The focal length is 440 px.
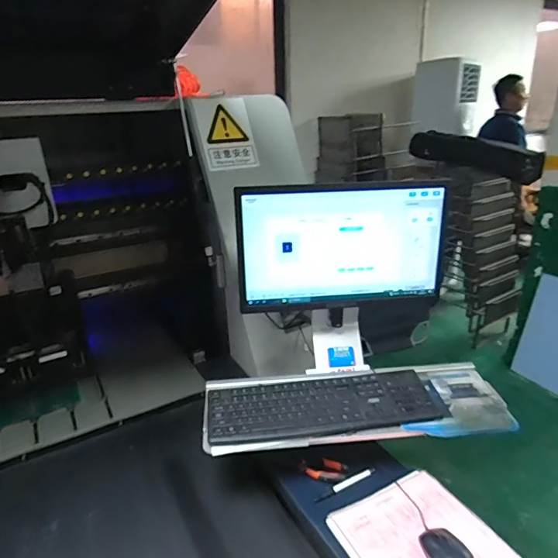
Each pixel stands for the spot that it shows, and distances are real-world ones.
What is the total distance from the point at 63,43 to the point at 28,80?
138mm

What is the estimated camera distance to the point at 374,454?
90.4 cm

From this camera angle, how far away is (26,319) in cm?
112.4

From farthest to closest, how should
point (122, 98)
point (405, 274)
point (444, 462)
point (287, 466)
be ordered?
point (444, 462)
point (122, 98)
point (405, 274)
point (287, 466)

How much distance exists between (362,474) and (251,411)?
0.251 meters

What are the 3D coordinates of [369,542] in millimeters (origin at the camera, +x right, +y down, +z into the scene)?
(146, 426, 715)

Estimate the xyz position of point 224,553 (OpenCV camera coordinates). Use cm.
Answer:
(-9.5, 47.5, 76.3)

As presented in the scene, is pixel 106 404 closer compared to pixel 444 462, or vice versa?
pixel 106 404

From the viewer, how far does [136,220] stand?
1.382 m

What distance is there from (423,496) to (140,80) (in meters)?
1.185

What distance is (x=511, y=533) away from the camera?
166.9 cm

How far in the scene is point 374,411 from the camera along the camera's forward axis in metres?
0.855

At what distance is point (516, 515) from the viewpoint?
170.7cm

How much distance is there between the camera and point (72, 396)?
1140 millimetres

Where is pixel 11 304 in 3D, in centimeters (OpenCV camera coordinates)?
(-66.4, 6.4, 109.3)

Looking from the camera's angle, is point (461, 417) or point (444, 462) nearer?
point (461, 417)

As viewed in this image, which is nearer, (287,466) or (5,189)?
(287,466)

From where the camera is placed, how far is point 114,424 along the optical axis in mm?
1026

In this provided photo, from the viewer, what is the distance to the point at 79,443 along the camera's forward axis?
97.8 cm

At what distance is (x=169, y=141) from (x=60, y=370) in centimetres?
118.4

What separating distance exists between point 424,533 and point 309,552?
19.9cm

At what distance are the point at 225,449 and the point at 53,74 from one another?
104.6 cm

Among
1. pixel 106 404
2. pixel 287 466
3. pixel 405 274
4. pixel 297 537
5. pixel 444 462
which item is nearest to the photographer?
pixel 297 537
